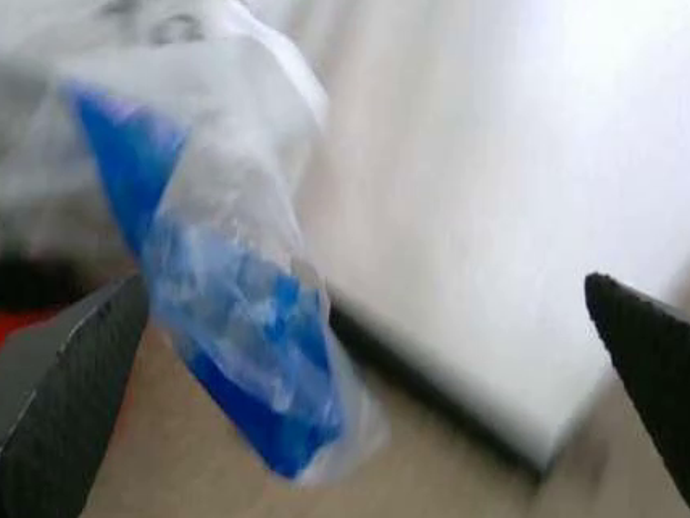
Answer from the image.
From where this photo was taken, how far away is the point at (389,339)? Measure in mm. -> 558 millimetres.
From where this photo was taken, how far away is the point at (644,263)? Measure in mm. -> 477 millimetres.
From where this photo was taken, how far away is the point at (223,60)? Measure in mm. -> 232 millimetres.
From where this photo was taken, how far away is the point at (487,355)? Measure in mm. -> 541 millimetres.
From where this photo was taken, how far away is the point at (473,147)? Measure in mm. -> 473 millimetres.
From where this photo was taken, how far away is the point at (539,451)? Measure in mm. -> 564 millimetres.
